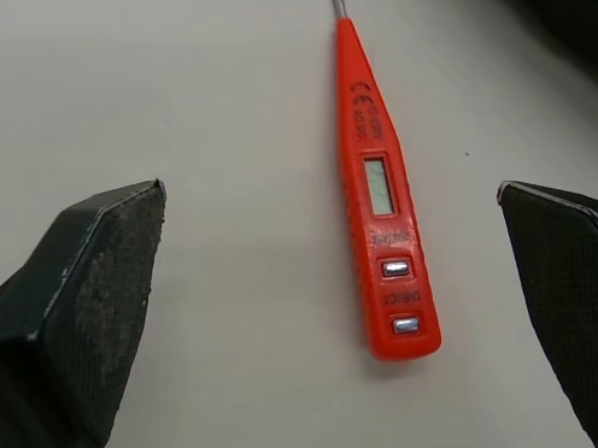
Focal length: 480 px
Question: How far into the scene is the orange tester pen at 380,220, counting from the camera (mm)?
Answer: 133 mm

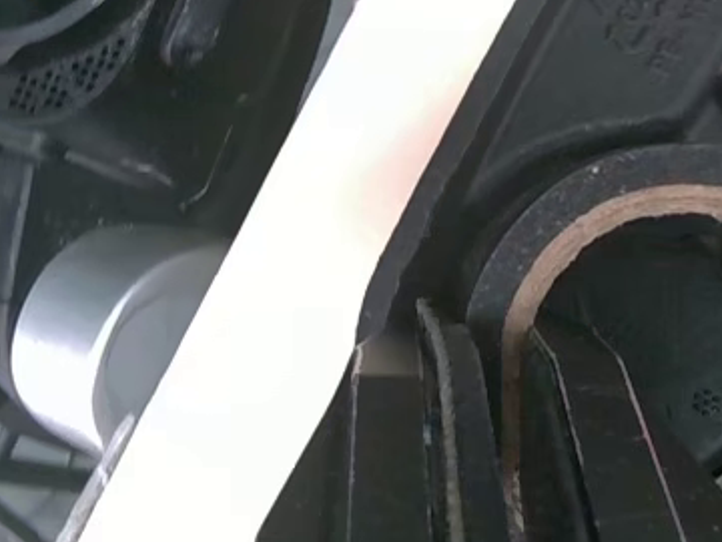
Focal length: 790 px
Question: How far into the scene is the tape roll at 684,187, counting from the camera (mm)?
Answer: 85 mm

